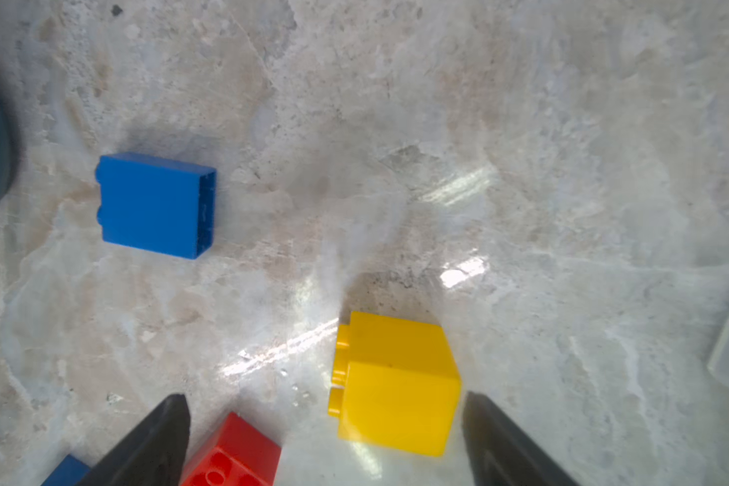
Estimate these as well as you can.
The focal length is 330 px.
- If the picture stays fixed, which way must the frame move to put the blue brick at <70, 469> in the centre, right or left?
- Left
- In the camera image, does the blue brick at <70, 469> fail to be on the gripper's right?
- Yes
